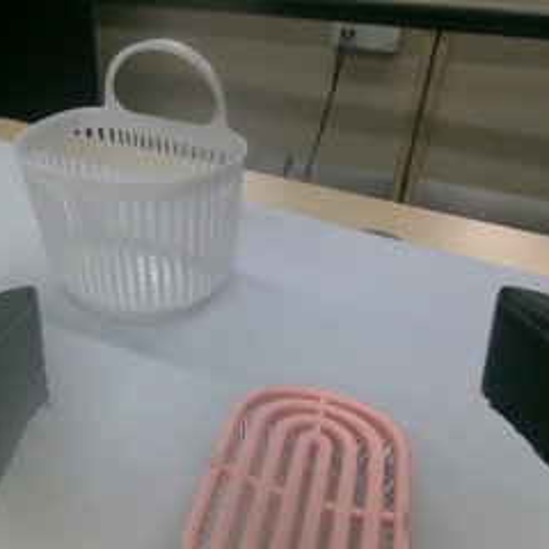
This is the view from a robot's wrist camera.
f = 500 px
the basket breadth: 12.9 centimeters
depth reading for the basket: 26.1 centimeters
